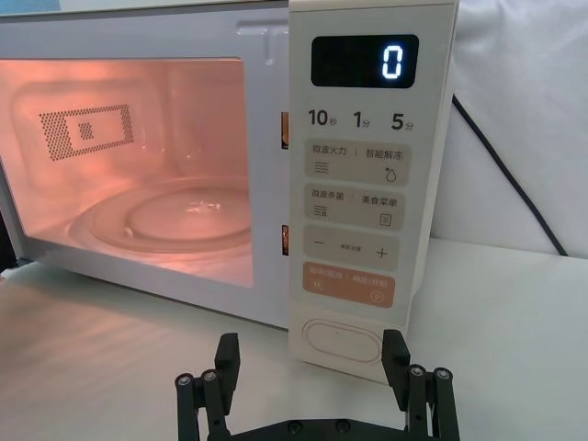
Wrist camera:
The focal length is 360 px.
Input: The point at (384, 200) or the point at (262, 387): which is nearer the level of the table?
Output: The point at (262, 387)
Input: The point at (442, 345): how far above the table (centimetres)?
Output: Approx. 0.0 cm
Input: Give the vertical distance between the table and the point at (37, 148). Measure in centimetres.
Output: Approx. 14.5 cm
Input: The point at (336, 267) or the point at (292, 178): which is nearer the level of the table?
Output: The point at (336, 267)
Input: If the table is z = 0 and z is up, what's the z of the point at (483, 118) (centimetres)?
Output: Approx. 16.4 cm
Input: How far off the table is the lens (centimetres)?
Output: Approx. 22.2 cm
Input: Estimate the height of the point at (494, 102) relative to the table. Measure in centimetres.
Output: Approx. 18.3 cm
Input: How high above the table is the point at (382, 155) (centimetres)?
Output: Approx. 17.7 cm
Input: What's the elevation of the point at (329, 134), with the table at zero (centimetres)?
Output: Approx. 18.6 cm
